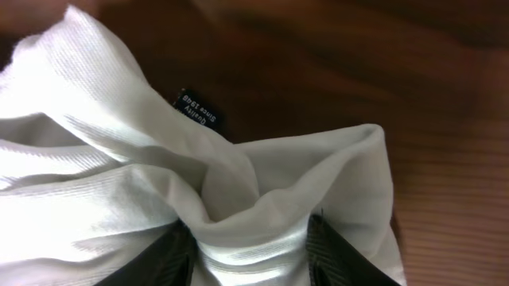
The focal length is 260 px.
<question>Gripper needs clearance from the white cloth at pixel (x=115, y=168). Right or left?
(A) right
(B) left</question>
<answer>(A)</answer>
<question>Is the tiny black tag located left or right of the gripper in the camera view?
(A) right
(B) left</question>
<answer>(B)</answer>
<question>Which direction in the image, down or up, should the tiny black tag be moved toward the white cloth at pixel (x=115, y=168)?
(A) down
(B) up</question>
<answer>(A)</answer>
